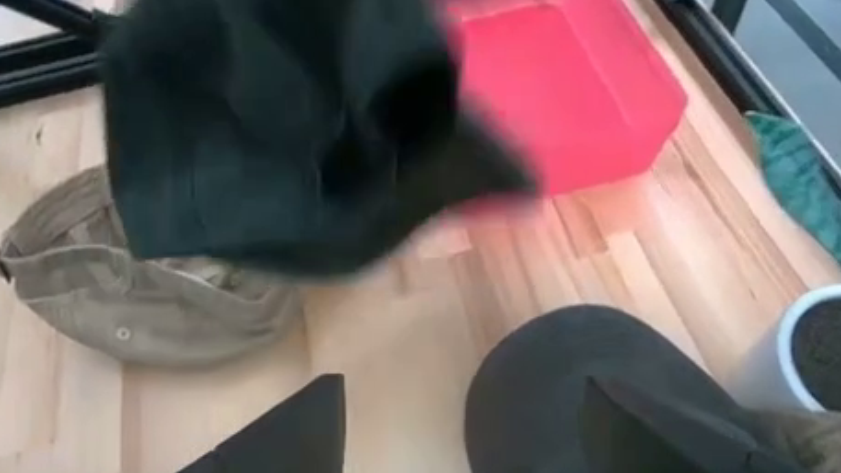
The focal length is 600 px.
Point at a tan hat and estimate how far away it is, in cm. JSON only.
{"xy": [179, 311], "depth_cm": 41.1}
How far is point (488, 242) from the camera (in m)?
0.462
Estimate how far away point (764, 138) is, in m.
0.221
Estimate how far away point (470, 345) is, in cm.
42.0
